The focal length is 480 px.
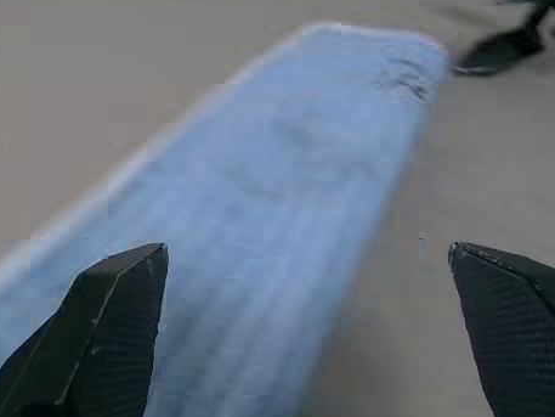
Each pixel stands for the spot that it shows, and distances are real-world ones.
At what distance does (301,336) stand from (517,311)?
0.086m

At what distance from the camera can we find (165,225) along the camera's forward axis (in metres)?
0.186

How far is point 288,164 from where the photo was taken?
224 millimetres

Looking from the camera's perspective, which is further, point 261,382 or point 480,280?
point 261,382

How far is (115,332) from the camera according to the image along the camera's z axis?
7.2 centimetres

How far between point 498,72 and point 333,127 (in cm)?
20.1

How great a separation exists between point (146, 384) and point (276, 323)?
76 mm

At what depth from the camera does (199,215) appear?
19.2 centimetres

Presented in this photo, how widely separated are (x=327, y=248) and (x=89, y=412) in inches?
5.36

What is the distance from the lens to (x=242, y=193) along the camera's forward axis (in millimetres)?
205

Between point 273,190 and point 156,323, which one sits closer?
point 156,323

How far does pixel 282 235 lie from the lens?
0.631ft

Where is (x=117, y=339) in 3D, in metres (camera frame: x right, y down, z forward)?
(-0.025, 0.020, 0.072)

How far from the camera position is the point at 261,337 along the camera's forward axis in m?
0.152

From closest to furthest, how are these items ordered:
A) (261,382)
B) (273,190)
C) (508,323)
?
(508,323) → (261,382) → (273,190)

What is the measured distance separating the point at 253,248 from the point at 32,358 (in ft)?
0.408

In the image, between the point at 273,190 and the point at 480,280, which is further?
the point at 273,190

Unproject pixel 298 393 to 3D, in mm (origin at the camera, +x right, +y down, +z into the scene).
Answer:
(6, 55, 141)

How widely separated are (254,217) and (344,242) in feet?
0.124

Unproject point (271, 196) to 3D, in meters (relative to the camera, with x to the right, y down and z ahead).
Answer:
(-0.003, -0.005, 0.208)

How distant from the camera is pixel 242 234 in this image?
0.618 feet

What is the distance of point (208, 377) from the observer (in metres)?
0.136

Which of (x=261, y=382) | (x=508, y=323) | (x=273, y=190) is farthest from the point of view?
(x=273, y=190)
